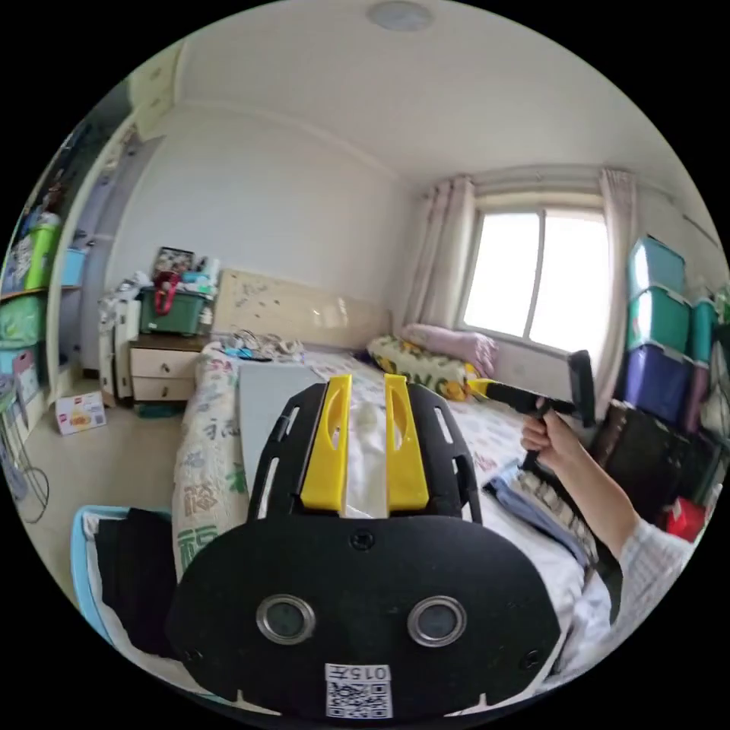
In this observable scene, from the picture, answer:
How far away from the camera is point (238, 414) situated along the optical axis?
0.947m

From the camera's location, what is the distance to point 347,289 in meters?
3.526

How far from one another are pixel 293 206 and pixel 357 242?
1.254m

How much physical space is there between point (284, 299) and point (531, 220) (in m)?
4.180

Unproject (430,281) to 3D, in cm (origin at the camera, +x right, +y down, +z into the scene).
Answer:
(108.3, -154.0, 338.7)

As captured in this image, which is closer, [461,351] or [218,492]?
[218,492]

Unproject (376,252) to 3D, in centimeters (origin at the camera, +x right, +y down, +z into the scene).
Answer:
(18.5, -220.8, 362.1)

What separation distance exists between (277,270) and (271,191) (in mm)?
1293

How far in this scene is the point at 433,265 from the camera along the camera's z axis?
10.911ft

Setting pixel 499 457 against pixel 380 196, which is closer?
pixel 499 457

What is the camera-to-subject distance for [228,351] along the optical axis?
190.5cm

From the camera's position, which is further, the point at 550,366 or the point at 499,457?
the point at 550,366

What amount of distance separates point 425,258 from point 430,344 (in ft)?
5.984

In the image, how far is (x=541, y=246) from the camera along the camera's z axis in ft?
7.380

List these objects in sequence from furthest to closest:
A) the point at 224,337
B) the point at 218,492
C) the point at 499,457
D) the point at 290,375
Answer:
the point at 224,337 → the point at 290,375 → the point at 499,457 → the point at 218,492

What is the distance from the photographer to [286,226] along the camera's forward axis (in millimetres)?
2631

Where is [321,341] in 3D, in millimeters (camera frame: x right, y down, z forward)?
(-734, -493, 3374)

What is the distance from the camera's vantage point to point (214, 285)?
7.066 ft

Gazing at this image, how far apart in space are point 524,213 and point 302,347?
13.655 feet

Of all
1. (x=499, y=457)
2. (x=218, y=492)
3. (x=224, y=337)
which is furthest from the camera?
(x=224, y=337)

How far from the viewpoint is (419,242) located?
3487mm

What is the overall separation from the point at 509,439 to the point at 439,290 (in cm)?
266.0

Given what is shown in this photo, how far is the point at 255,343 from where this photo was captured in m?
2.188
